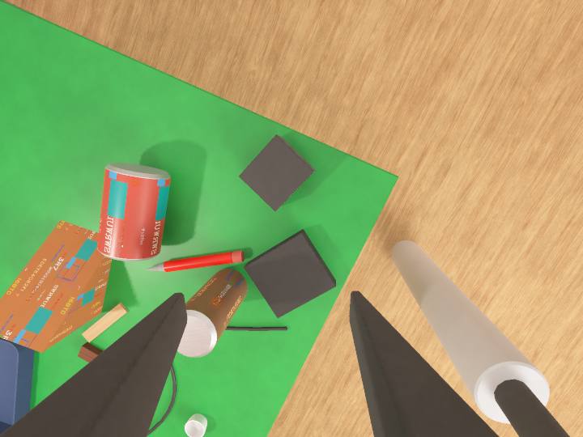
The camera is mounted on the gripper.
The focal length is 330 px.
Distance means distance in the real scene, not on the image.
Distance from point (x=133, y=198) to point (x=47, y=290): 18.4 centimeters
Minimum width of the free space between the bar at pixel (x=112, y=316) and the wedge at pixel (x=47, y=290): 0.6 centimeters
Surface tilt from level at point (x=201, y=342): 0 deg
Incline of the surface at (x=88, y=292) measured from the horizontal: 90 deg
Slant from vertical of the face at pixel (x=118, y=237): 81 deg
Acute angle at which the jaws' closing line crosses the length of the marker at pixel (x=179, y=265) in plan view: 10 deg
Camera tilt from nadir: 13 deg
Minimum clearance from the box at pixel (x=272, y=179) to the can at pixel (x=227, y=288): 10.8 centimeters
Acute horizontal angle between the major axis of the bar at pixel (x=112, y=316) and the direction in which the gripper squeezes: 38 deg
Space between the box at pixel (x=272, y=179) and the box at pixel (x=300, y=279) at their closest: 4.0 centimeters
